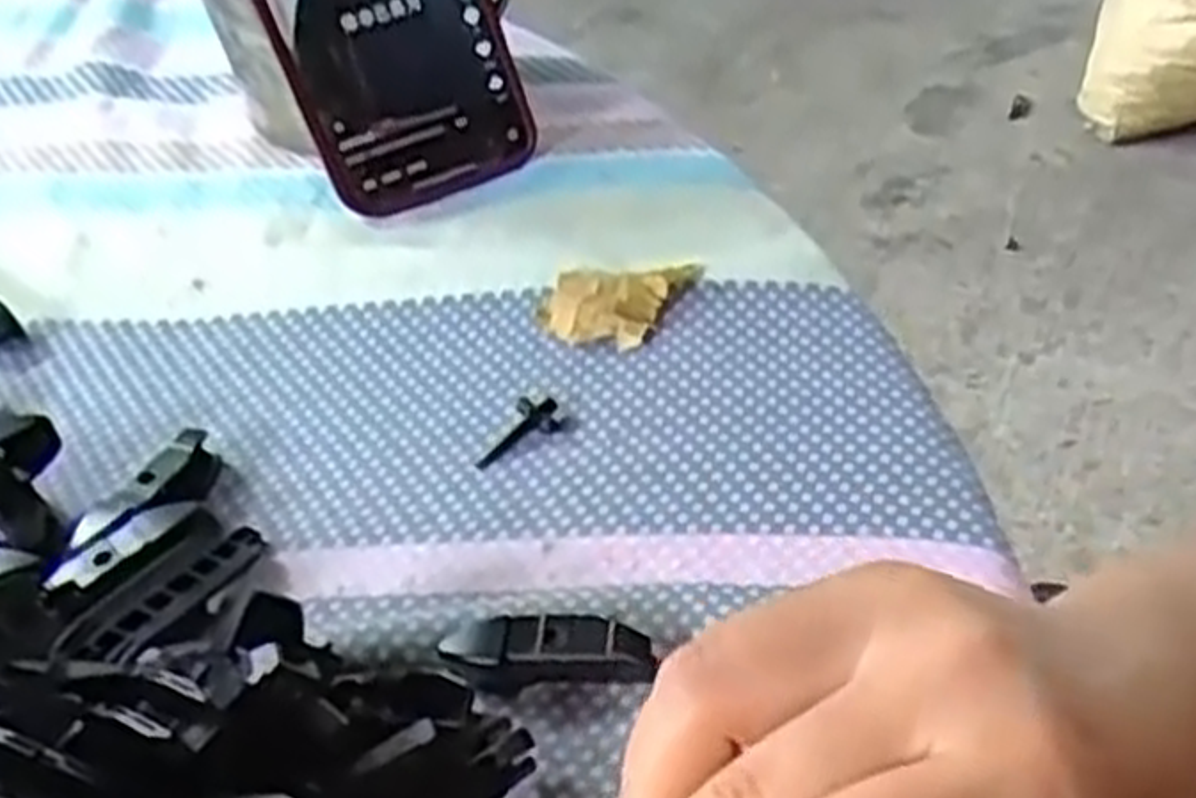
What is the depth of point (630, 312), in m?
0.409
